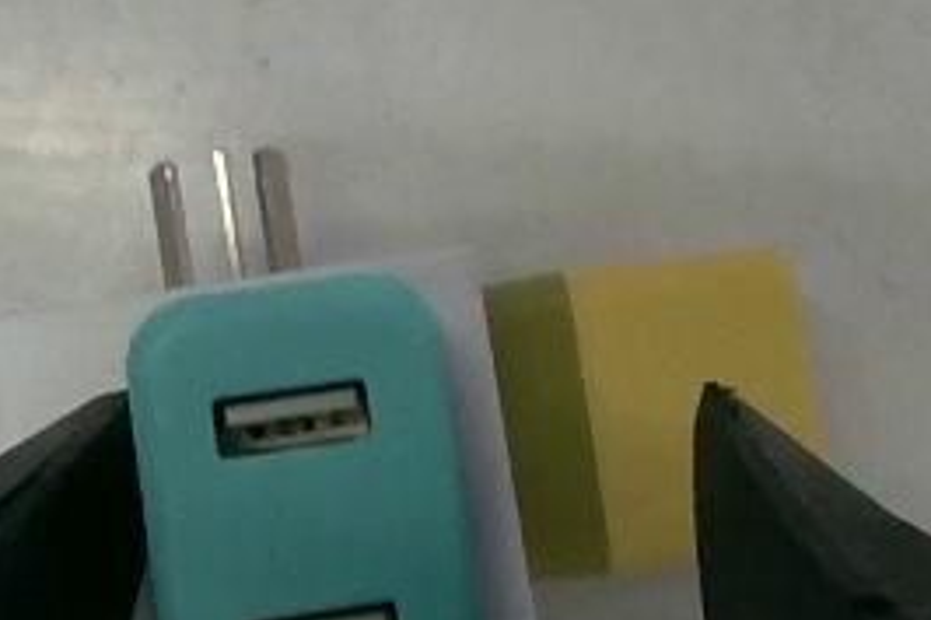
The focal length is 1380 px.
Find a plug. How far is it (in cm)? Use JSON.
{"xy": [309, 527], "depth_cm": 11.1}
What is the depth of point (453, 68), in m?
0.220
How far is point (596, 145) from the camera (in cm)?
22.1
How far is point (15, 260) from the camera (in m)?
0.212
